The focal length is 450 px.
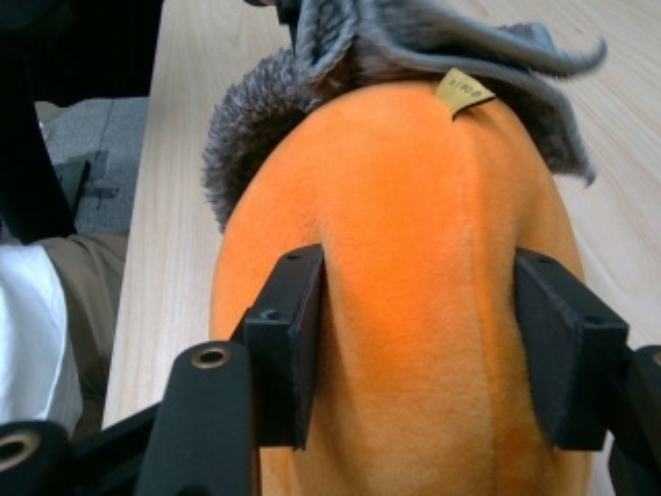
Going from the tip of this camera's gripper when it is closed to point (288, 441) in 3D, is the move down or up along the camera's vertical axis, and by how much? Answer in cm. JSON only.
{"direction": "down", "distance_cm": 2.5}

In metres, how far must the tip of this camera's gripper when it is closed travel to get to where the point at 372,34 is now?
0.07

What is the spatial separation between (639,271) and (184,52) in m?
0.38

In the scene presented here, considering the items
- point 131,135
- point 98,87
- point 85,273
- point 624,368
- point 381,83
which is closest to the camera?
point 624,368

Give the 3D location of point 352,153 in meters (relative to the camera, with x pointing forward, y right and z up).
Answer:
(0.092, 0.005, 0.019)

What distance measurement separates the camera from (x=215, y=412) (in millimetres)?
56

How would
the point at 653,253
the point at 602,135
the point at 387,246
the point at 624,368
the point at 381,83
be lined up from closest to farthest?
the point at 624,368 → the point at 387,246 → the point at 381,83 → the point at 653,253 → the point at 602,135

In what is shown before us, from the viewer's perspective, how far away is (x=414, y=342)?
0.08 metres

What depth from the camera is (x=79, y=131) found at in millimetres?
1588

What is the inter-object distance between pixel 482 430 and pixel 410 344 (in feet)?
0.06

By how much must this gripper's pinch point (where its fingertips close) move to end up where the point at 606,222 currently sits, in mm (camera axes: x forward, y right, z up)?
(108, 124, 20)

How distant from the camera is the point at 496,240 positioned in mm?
83

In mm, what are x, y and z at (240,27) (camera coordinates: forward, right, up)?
(417, -81, 201)

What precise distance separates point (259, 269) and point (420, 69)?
74 millimetres

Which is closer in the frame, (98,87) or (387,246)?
(387,246)

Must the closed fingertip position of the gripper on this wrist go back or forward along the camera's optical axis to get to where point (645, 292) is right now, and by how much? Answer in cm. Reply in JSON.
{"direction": "forward", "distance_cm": 8.0}

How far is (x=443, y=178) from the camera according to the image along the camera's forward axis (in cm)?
8.6

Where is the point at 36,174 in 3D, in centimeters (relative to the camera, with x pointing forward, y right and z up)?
(48.2, -29.8, 7.5)

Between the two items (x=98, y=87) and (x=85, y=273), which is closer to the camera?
(x=85, y=273)

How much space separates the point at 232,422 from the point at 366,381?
32 millimetres

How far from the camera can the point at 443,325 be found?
0.08 m

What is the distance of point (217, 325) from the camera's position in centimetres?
10.5

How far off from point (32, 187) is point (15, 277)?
0.20m

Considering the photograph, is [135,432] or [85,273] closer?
[135,432]

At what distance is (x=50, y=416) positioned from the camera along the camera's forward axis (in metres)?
0.28

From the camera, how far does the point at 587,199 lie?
231mm

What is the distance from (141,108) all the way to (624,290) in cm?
172.8
